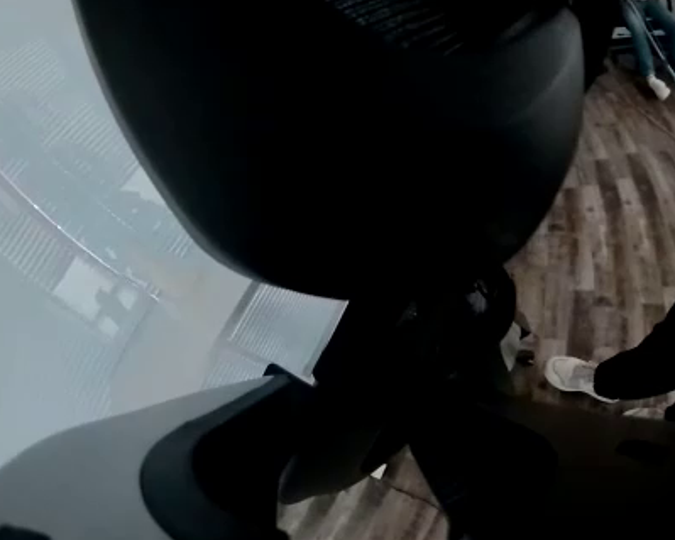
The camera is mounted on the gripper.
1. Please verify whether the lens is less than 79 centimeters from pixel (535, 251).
no
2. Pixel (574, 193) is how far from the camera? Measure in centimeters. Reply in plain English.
Depth: 100.0 centimeters.
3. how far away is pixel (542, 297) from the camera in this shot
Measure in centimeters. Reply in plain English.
Approximately 89.0 centimeters.
